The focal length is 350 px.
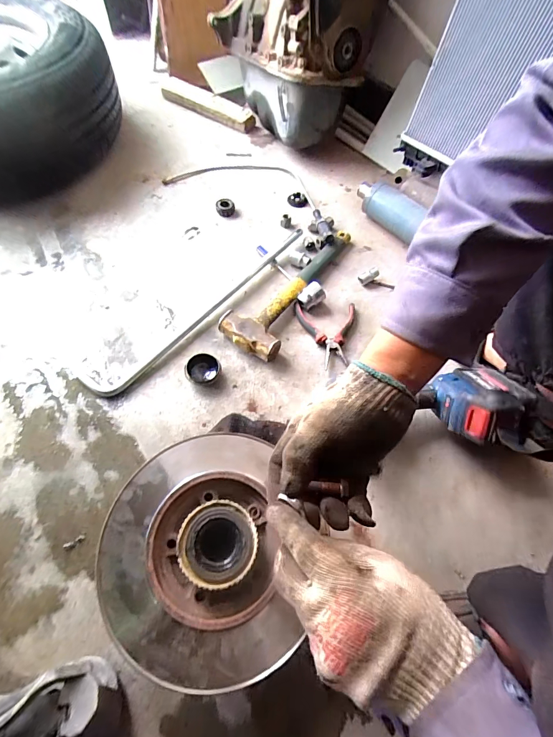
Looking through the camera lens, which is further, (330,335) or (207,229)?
(207,229)

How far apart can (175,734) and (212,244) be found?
761 mm

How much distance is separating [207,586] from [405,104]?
1041 millimetres

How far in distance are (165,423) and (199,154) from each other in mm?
736

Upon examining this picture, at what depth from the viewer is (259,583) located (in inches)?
15.22

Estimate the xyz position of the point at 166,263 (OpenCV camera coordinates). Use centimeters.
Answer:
(-22.3, -21.2, 70.7)

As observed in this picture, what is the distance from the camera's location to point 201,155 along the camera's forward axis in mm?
899

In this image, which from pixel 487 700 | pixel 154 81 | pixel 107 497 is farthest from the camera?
pixel 154 81

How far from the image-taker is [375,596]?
0.736 feet

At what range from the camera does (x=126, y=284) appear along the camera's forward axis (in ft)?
2.191

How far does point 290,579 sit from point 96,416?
1.364ft

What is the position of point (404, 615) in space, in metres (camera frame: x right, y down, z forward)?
(0.080, 0.155, 0.218)

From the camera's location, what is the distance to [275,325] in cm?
63.5

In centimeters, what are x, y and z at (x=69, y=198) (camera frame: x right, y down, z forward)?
(-44.8, -36.9, 75.6)

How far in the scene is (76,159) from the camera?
759mm

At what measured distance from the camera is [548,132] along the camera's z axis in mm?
226

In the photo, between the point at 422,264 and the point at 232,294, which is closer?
the point at 422,264

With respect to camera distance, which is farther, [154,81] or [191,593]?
[154,81]

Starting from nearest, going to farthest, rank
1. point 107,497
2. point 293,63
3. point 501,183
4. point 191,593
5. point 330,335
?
point 501,183 → point 191,593 → point 107,497 → point 330,335 → point 293,63

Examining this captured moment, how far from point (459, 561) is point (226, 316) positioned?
0.500 metres

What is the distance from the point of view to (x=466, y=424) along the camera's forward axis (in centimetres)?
47.7

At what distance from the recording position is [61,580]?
434mm

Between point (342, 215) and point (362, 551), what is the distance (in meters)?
0.719
